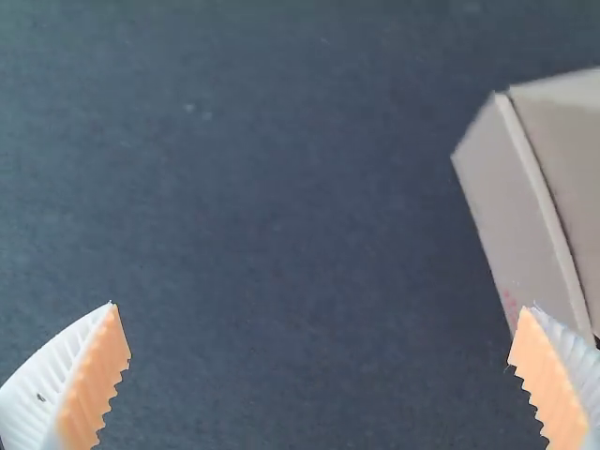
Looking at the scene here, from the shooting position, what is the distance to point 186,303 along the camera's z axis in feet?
0.876

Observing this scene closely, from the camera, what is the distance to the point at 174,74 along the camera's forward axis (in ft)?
0.934

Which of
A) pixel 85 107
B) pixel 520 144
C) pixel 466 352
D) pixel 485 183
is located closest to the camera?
pixel 520 144

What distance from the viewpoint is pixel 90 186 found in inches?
10.87

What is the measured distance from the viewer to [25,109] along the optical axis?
0.284 metres

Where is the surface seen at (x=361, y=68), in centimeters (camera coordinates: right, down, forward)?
(2.2, -9.5, 28.4)

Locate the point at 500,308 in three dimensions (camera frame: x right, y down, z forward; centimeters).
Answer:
(9.6, 4.1, 26.6)

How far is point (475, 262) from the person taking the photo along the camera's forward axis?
270 millimetres

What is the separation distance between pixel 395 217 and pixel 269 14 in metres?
0.145

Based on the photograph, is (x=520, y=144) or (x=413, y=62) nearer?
(x=520, y=144)

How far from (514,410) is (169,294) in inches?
7.94

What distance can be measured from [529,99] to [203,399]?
0.217m

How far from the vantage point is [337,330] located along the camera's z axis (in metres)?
0.265

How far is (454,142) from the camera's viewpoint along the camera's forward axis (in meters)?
0.279

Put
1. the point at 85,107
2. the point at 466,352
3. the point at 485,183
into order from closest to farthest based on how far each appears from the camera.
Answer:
1. the point at 485,183
2. the point at 466,352
3. the point at 85,107

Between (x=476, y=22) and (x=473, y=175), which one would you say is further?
(x=476, y=22)

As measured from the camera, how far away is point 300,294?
26.8 centimetres

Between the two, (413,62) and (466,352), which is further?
(413,62)

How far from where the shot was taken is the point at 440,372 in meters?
0.261

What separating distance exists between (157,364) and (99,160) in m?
0.123

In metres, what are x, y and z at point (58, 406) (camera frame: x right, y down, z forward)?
(-0.053, 0.035, 0.086)

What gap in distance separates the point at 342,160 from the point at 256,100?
0.197 ft

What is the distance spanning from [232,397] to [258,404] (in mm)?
14
